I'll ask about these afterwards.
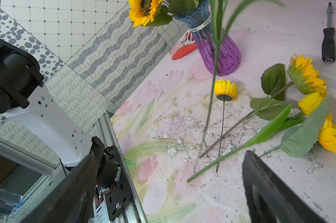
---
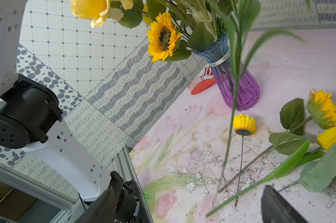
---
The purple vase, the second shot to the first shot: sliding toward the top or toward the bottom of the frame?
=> Toward the top
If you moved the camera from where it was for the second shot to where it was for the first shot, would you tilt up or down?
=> Down
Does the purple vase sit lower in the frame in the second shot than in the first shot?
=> Yes
